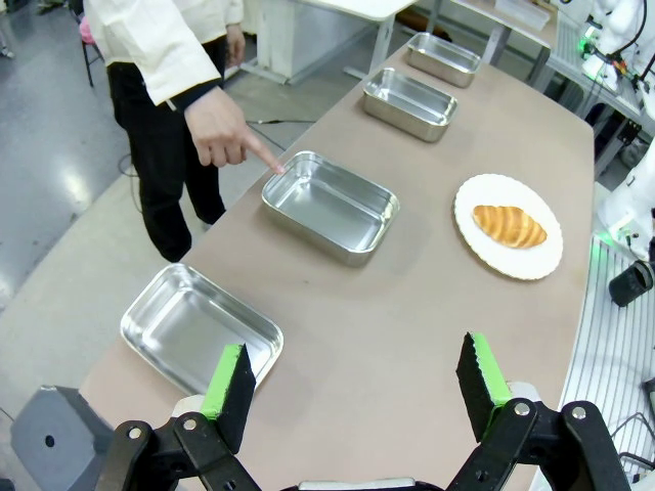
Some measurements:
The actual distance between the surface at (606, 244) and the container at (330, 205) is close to 78.8 cm.
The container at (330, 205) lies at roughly 59.4 cm from the camera.
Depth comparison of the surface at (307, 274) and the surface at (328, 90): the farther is the surface at (328, 90).
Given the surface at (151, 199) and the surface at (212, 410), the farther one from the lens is the surface at (151, 199).
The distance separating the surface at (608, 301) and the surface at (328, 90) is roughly 193.9 cm.
